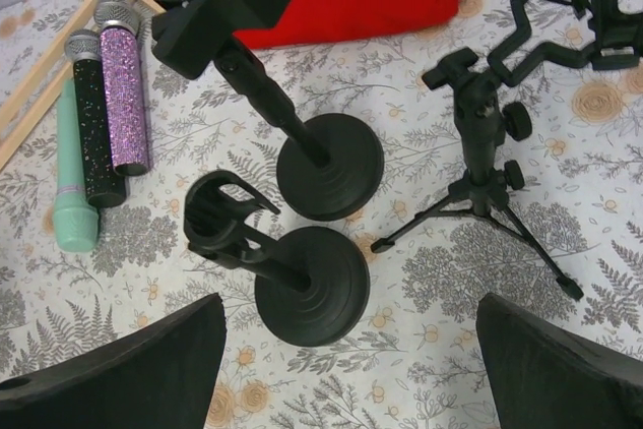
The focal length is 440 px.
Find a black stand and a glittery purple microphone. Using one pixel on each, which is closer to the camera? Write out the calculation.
Black stand: at (311, 269), depth ≈ 40.0 cm
Glittery purple microphone: at (125, 78), depth ≈ 51.2 cm
Depths: 40.0 < 51.2
Closer to the camera: black stand
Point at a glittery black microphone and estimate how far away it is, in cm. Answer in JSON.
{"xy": [105, 183], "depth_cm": 48.7}
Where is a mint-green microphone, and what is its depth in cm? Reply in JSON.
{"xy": [74, 213], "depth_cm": 48.1}
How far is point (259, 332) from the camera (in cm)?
42.5
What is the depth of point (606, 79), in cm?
37.8
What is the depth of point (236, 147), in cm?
48.2
